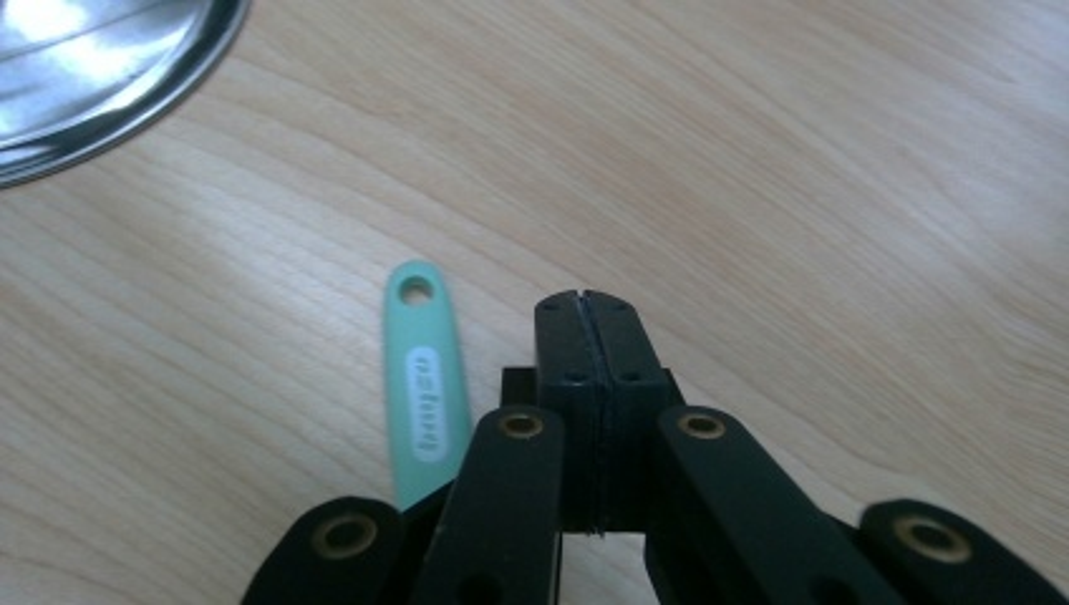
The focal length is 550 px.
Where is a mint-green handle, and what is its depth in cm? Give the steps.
Location: (419, 379)
Edge pixels: (383, 386), (466, 379)
Size in the image = sqrt((466 - 383)^2 + (386 - 379)^2) = 83 px
Physical size: about 1.8 cm
Depth = focal length * physical size / size in the image = 550 * 1.8 / 83 = 11.9 cm
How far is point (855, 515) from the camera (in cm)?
12.8
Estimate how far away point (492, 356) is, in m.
0.130
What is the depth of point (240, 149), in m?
0.142
